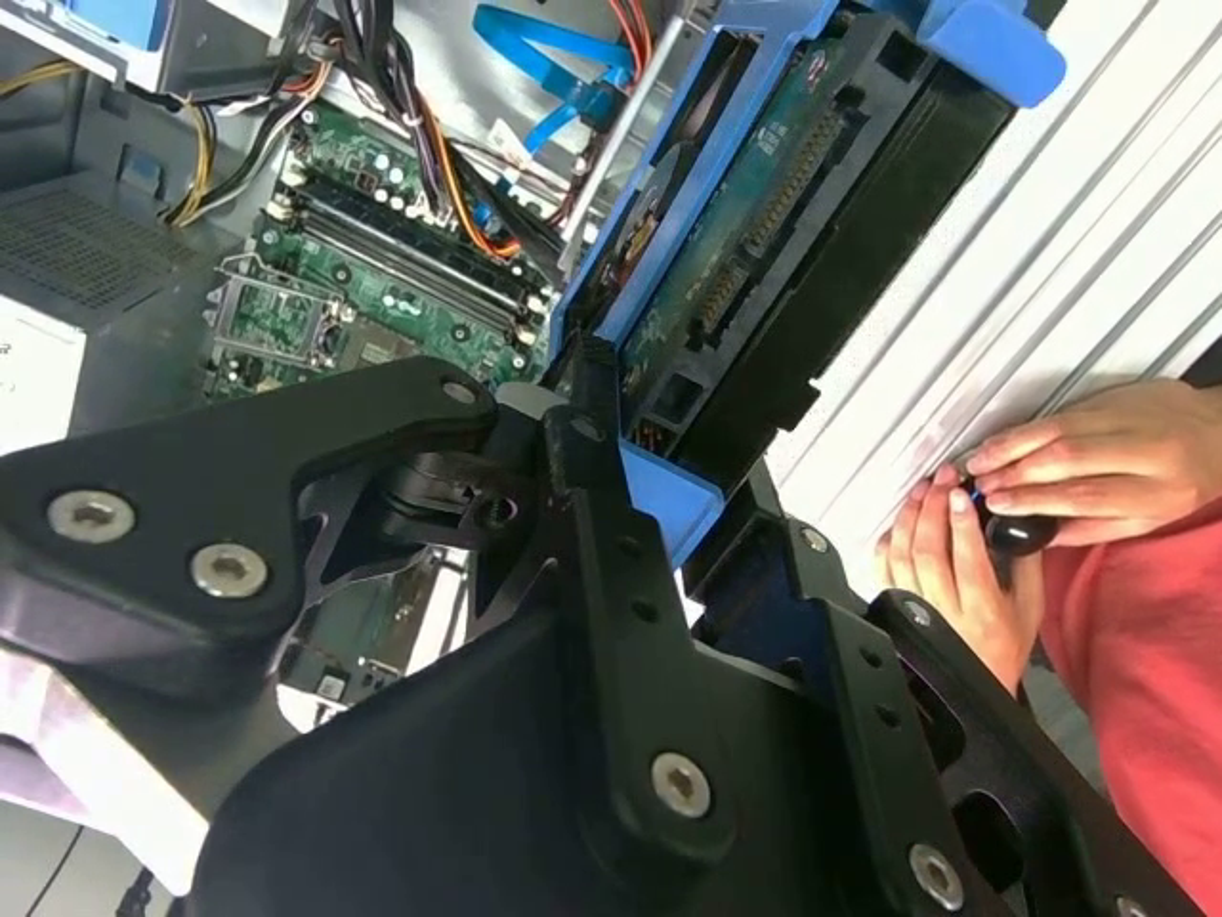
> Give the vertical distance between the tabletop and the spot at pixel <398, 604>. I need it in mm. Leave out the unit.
76
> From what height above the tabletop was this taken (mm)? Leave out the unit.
446
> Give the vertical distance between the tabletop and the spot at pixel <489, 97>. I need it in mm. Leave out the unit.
0
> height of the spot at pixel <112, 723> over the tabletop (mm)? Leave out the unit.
402
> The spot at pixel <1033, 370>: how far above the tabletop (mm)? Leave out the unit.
0
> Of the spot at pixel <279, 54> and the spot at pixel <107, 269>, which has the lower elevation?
spot at pixel <279, 54>
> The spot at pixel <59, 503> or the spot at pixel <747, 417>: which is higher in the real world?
spot at pixel <59, 503>
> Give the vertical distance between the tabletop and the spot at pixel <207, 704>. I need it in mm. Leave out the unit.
398
